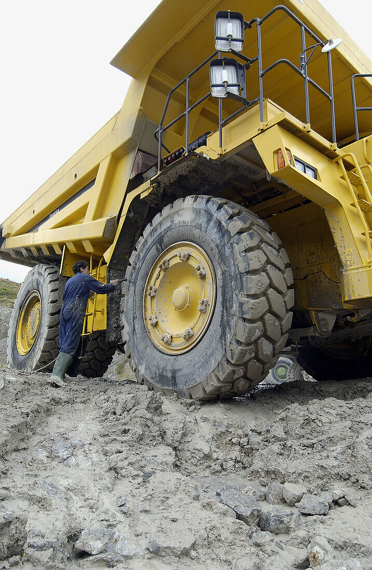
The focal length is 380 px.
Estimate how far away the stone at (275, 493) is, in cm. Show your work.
Endpoints: (275, 482), (275, 504)
True span ≈ 9.4 cm
Span in pixels = 504 − 482 = 22 px
Distance = focal length × true span ÷ span in pixels = 380 × 9.4 ÷ 22 = 162.4 cm
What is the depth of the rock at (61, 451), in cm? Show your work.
Endpoints: (61, 438), (61, 461)
True span ≈ 11.8 cm
Span in pixels = 461 − 438 = 23 px
Distance = focal length × true span ÷ span in pixels = 380 × 11.8 ÷ 23 = 195.0 cm
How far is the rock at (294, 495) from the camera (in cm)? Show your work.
Endpoints: (282, 493), (306, 493)
True span ≈ 9.9 cm
Span in pixels = 306 − 282 = 24 px
Distance = focal length × true span ÷ span in pixels = 380 × 9.9 ÷ 24 = 156.8 cm
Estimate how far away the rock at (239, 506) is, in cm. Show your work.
Endpoints: (220, 493), (259, 519)
True span ≈ 18.5 cm
Span in pixels = √((259 − 220)² + (519 − 493)²) = 47 px
Distance = focal length × true span ÷ span in pixels = 380 × 18.5 ÷ 47 = 149.6 cm
